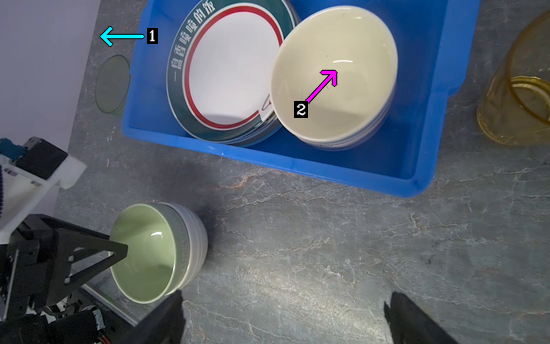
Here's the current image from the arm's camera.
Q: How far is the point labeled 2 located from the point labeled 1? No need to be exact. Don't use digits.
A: Sixty centimetres.
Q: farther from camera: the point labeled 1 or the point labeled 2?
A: The point labeled 1.
